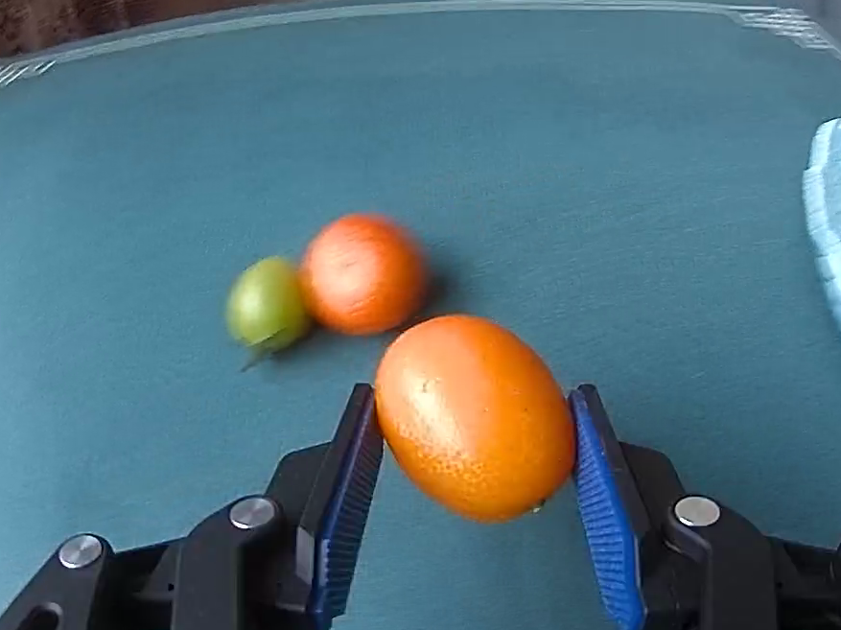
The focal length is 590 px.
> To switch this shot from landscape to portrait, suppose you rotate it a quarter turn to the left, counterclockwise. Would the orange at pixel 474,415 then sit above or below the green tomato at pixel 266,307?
above
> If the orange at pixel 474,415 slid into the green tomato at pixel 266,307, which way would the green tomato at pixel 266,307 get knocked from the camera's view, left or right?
left
